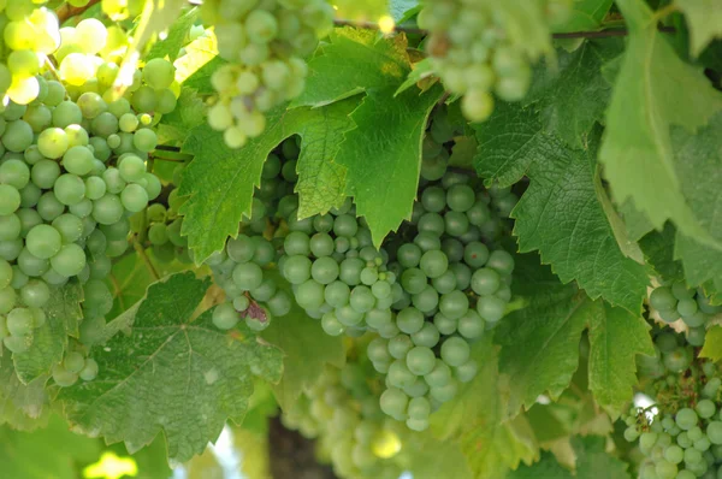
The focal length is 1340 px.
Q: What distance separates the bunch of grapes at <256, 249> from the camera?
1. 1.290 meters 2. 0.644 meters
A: 2
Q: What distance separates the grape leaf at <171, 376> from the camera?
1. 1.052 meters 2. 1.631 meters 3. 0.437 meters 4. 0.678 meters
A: 4
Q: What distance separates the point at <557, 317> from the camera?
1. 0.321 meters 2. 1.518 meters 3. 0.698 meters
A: 3
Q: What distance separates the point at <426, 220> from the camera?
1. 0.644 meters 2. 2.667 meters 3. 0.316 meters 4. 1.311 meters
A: 1
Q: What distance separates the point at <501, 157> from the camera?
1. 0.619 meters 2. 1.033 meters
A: 1
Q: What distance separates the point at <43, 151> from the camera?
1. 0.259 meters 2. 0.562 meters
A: 2
